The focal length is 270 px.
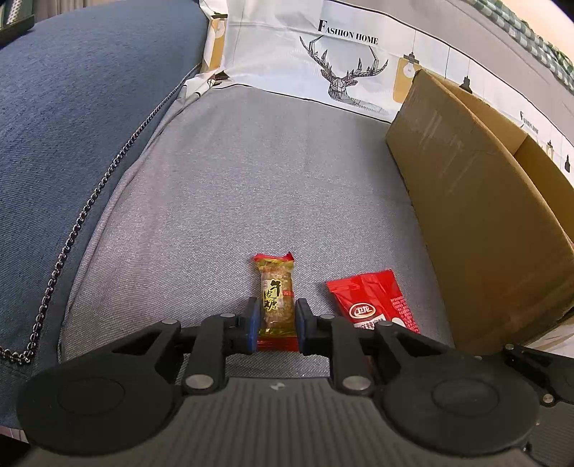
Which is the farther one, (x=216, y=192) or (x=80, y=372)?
(x=216, y=192)

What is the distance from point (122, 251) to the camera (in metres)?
0.186

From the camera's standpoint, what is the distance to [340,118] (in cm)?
38.4

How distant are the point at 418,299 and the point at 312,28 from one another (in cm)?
52.5

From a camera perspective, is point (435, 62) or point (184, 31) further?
point (435, 62)

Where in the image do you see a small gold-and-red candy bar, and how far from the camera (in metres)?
(275,294), 0.166 metres

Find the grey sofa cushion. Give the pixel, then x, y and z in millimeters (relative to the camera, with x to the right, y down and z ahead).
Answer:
[250,172], at (-30, -71, 269)

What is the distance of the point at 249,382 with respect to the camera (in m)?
0.063

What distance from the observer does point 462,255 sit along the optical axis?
0.197 metres

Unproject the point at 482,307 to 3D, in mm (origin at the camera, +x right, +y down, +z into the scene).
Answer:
(160, 52, 162)

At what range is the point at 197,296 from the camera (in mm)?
182

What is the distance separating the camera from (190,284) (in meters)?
0.186

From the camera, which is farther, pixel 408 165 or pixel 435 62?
pixel 435 62

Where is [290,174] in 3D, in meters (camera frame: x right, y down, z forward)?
(0.012, -0.070, 0.278)

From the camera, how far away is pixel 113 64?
0.144 meters

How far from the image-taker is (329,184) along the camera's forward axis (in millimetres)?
281

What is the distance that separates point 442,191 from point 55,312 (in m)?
0.347

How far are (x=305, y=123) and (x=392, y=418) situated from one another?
0.365 m

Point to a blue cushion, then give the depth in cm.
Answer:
(72, 107), 11.9 cm

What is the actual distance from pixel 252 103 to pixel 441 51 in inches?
18.73
